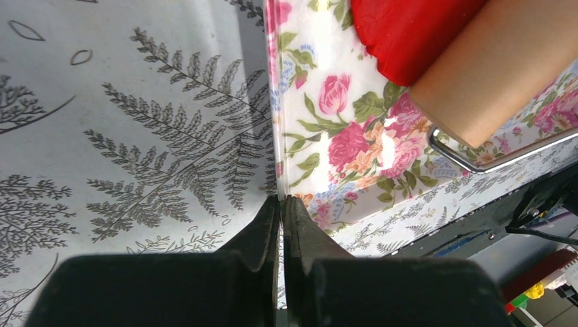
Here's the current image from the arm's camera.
What distance separates the spot at 45,129 from the camera? No need to be exact. About 4 inches from the camera.
What distance separates the spot at 245,112 from the camera? No need to be exact. About 5 inches from the camera.
What distance separates the spot at 535,115 from the camera? No need to be exact. About 9 inches from the camera.
What distance separates the spot at 242,204 from the camera? No need to be exact. About 6 inches from the camera.
What distance separates the spot at 404,98 from the camera? No need to be exact. About 6 inches from the camera.
What distance separates the spot at 178,196 from the camera? No need to be exact. About 5 inches from the camera.
